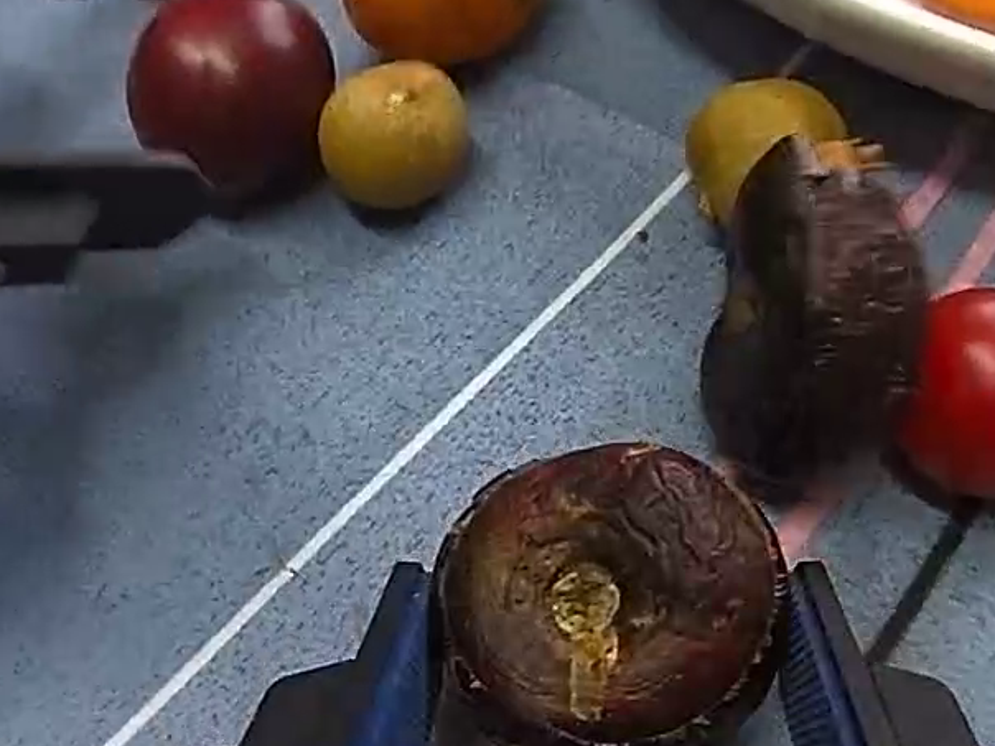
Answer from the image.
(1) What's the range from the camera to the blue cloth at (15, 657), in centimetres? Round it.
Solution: The depth is 13 cm.
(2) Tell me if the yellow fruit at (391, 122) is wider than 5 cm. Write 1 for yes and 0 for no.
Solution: 0
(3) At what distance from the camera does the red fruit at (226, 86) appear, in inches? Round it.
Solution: 6 in, roughly.
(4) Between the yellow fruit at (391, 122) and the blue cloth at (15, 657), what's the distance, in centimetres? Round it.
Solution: Straight line: 11 cm.
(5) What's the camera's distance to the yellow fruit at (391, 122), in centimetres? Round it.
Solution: Somewhere near 16 cm.
